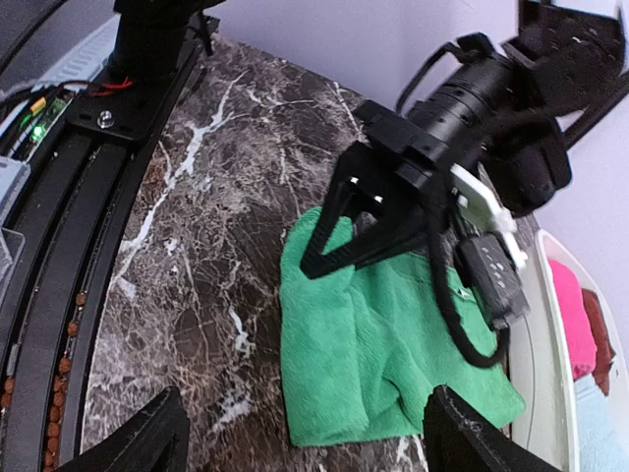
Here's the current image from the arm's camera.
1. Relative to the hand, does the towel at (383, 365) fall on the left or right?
Right
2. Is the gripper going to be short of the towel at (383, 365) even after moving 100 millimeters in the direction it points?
No
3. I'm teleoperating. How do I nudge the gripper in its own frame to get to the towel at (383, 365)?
47 millimeters right, 64 millimeters down and 76 millimeters forward
